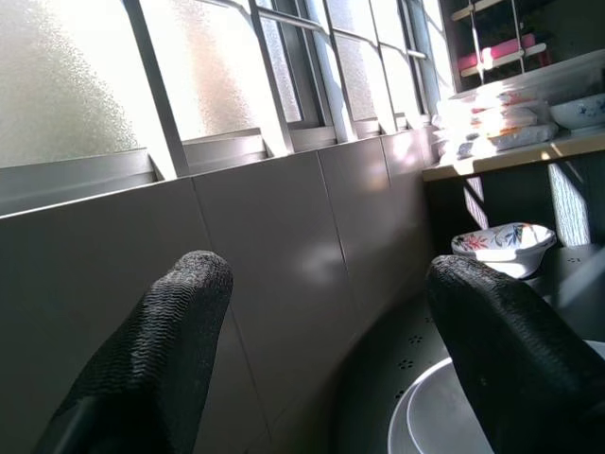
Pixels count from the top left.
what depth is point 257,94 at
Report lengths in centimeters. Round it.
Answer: It's about 51 cm away.
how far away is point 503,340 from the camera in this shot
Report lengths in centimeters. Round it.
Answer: 7 cm.
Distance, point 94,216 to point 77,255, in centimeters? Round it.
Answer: 3 cm or so.
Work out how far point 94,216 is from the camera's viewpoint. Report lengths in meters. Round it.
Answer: 0.25 m or so.
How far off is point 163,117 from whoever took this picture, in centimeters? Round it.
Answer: I'd estimate 36 cm.
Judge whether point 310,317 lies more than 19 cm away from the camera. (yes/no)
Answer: yes
